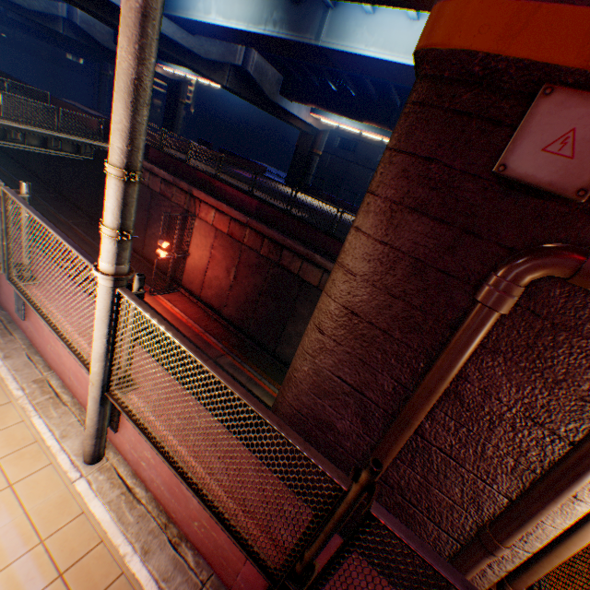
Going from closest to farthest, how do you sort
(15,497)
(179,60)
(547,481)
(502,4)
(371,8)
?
(502,4), (547,481), (15,497), (371,8), (179,60)

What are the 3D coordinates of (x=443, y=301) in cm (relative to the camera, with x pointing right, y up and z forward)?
(136, -6, 270)

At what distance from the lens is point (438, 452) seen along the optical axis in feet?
9.79

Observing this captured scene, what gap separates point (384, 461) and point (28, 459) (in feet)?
12.1

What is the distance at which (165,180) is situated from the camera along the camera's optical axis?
1780 cm

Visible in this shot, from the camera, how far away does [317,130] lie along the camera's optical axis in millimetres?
34719

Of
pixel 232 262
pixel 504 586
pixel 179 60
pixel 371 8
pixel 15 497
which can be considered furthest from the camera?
pixel 179 60

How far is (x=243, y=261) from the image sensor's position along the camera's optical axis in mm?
15773

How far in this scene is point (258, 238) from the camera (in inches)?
588

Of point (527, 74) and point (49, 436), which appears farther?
point (49, 436)

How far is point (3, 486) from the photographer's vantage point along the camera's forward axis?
2.83 m

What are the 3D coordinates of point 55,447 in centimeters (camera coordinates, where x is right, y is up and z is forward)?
(-265, -169, 327)

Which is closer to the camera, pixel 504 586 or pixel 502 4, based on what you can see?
pixel 502 4

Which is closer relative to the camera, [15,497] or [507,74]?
[507,74]

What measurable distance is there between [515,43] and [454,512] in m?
4.11

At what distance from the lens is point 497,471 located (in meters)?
2.73

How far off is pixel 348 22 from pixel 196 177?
32.9ft

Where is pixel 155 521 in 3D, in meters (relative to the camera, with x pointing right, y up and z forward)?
(-1.41, -2.28, 2.97)

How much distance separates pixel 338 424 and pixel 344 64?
49.6ft

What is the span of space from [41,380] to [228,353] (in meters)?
11.3

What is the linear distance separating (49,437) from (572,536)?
18.3 feet

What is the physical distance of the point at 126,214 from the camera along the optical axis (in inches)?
83.2

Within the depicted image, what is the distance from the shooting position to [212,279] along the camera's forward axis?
56.7ft
